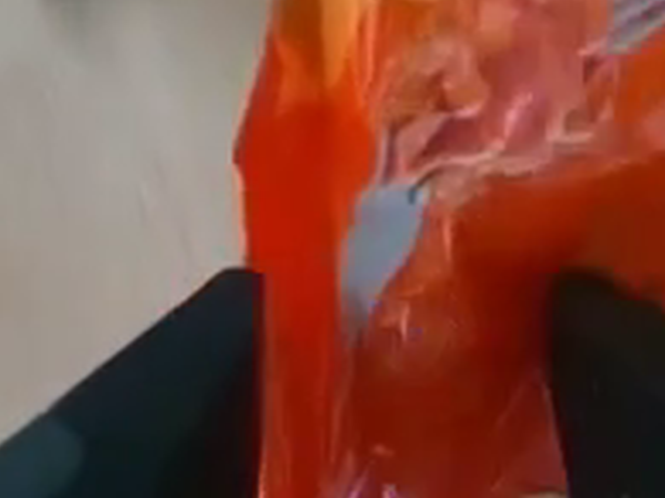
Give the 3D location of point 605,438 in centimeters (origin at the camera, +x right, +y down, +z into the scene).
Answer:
(2.2, 1.5, 9.3)

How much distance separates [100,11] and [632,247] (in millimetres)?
96

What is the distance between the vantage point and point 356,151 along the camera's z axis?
106mm

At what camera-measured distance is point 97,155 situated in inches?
5.98

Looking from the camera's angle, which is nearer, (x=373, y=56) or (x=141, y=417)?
(x=141, y=417)

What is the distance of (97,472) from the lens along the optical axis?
0.219 ft

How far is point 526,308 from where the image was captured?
0.335ft

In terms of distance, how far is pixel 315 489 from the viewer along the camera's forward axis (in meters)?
0.106

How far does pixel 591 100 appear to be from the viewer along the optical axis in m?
0.102

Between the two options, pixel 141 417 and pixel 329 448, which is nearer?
pixel 141 417

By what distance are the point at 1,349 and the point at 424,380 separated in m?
0.061

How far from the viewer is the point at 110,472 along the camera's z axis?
67 mm

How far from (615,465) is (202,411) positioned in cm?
3.5

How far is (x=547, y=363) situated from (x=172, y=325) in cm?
3.8

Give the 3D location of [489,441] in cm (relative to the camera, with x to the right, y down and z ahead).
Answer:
(1.5, 1.8, 10.6)

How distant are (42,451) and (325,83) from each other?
2.25 inches

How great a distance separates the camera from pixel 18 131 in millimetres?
154

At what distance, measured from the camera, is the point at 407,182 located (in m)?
0.101

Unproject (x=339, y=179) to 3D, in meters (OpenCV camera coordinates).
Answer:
(0.001, -0.007, 0.109)

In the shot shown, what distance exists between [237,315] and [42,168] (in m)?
0.068
